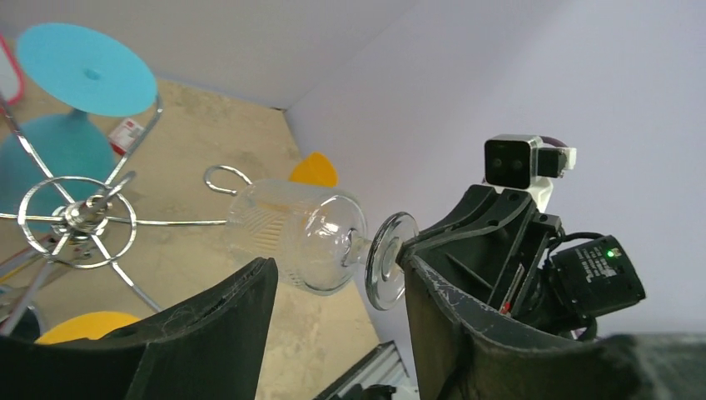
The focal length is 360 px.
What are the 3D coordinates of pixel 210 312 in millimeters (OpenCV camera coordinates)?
(-36, 26, 85)

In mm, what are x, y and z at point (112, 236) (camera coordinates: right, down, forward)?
(-362, 48, 522)

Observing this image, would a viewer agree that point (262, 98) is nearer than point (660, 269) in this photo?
No

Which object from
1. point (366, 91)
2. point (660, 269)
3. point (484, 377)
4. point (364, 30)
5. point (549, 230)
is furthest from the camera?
point (366, 91)

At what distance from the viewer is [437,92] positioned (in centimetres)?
86.6

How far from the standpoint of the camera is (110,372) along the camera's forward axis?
48 mm

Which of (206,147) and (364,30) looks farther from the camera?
(364,30)

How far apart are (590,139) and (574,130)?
3.6 centimetres

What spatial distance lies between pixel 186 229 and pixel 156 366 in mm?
625

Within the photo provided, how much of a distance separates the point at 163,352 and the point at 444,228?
20.8cm

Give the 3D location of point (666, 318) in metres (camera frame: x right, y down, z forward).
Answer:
(0.581, 0.217, 0.666)

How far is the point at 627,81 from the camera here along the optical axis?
68.8 centimetres

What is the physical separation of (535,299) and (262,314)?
0.807ft

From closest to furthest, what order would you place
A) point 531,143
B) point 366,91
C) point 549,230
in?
point 549,230 → point 531,143 → point 366,91

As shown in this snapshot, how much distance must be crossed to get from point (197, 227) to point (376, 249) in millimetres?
552

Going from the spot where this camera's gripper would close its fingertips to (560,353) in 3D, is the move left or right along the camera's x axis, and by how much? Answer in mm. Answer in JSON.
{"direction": "right", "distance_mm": 32}

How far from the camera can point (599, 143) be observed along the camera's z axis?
2.336 feet

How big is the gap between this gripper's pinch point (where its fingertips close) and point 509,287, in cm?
15.0

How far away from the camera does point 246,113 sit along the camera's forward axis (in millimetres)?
916

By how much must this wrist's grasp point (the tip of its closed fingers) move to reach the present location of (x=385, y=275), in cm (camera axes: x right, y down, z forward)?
(2.2, 1.4, 4.6)

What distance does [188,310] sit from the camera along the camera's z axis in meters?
0.086

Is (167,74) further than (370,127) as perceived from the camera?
No

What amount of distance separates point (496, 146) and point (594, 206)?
1.828ft

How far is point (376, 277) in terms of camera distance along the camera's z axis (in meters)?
0.187

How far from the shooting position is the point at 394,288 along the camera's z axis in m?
0.205

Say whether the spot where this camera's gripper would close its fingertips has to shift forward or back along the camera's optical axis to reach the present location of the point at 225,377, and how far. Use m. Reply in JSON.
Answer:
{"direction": "back", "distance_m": 0.059}

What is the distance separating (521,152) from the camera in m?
0.288
